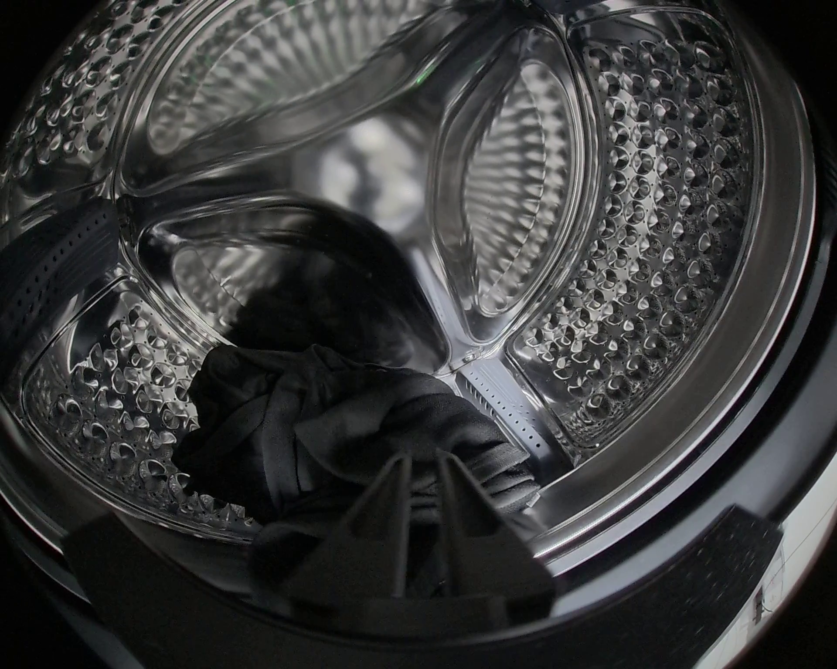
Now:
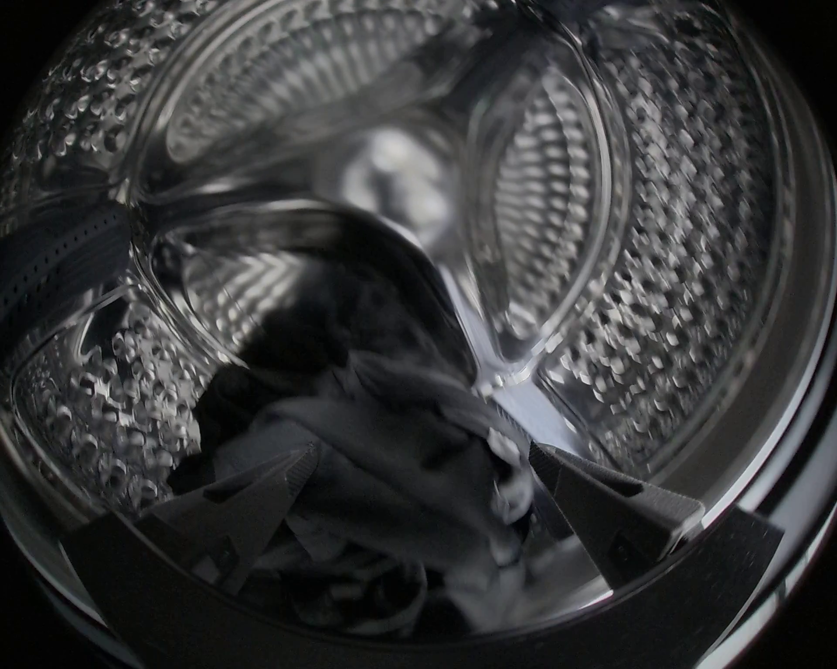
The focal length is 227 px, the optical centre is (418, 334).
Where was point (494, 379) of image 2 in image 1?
[464, 354]
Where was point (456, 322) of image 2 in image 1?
[426, 303]
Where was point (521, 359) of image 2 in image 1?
[489, 337]
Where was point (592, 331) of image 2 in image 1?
[555, 315]
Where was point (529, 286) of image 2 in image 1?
[501, 268]
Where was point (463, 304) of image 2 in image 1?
[435, 285]
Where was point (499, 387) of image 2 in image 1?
[469, 362]
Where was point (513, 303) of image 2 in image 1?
[484, 284]
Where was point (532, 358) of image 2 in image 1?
[499, 336]
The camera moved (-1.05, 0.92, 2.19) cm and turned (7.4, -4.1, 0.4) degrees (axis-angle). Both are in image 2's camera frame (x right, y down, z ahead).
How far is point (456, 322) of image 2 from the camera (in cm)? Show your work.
Same point in image 1: (426, 303)
Lens distortion: small
Without the rotation = (426, 303) rotated by (-7.4, 4.1, -0.4) degrees = (442, 332)
Disparity in x = 442 - 456 = -14 px
Pixels from centre = 442 - 418 = 24 px
Depth = (focal length × move right - pixels from centre × move ahead) / disparity = (227 × (-1.05) - 24 × 2.19) / (-14) = (-238.35 - 52.56) / (-14) = -290.91 / (-14) = 20.8 cm
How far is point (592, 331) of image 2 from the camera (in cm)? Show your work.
Same point in image 1: (555, 315)
Lens distortion: too large to triangulate
Depth ≈ 22.3 cm
